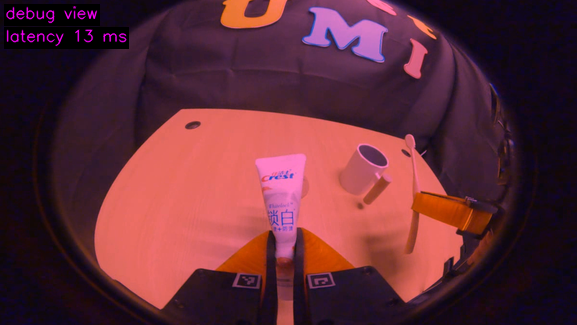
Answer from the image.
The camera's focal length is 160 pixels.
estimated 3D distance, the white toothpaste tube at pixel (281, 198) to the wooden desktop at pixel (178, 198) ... 27.5 cm
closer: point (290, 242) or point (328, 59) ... point (290, 242)
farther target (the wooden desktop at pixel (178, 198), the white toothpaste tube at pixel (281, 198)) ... the wooden desktop
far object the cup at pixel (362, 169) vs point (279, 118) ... point (279, 118)
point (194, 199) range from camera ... 26.2 cm
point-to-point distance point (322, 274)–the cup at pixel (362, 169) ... 28.9 cm
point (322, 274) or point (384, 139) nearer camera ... point (322, 274)
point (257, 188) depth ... 32.0 cm
